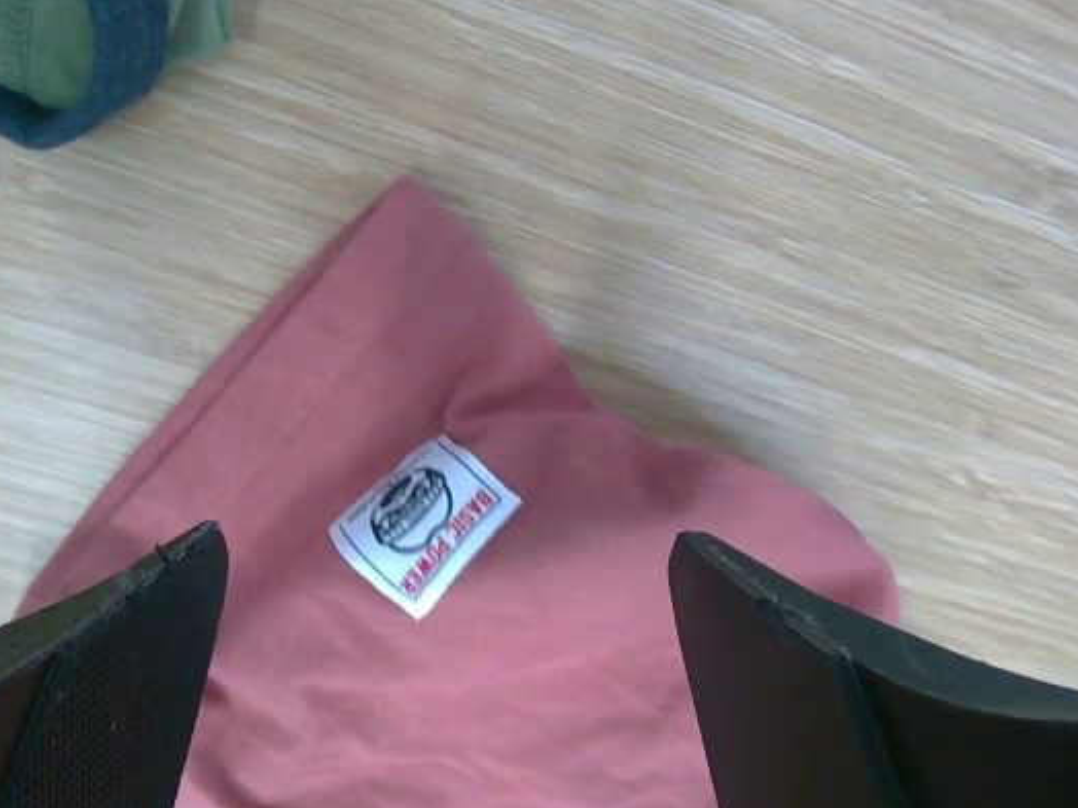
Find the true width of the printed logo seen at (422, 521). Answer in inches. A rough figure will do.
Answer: 2
